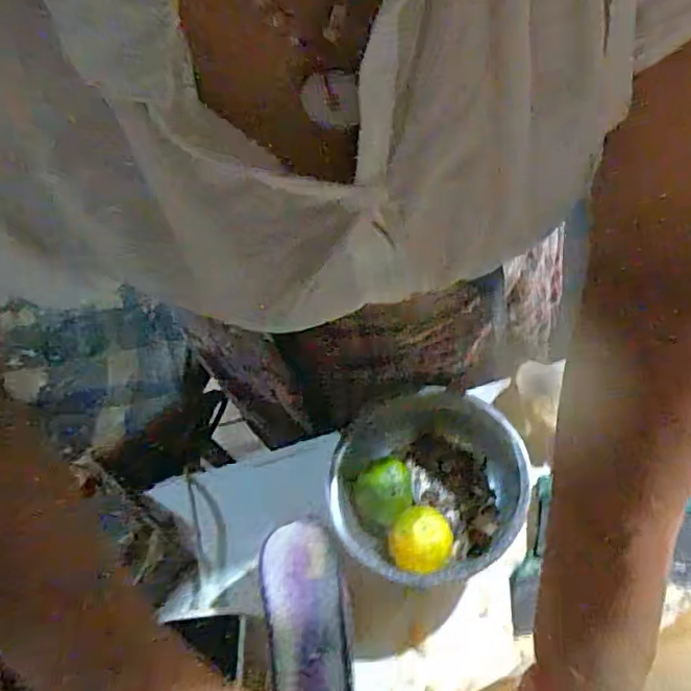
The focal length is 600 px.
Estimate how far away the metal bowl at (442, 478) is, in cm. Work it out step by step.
Opposite edges: (327, 486), (532, 486)
Real size: about 17.9 cm
Apparent size = 532 - 327 = 205 px
Depth = focal length * real size / apparent size = 600 * 17.9 / 205 = 52.4 cm
